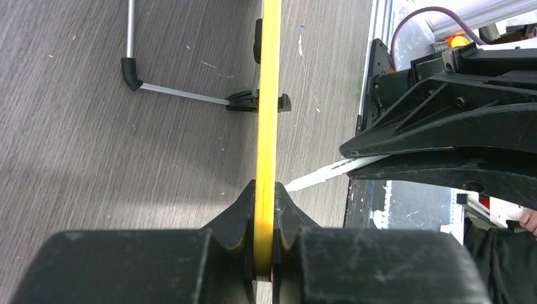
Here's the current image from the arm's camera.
From the wrist camera's view, which side of the white marker at column 344, row 166 faces toward the gripper: left or right? Answer: Left
Suppose a sound pulse were emitted from the camera. Which would it hit sooner, the yellow strip at column 265, row 170 or the white marker at column 344, row 166? Answer: The yellow strip
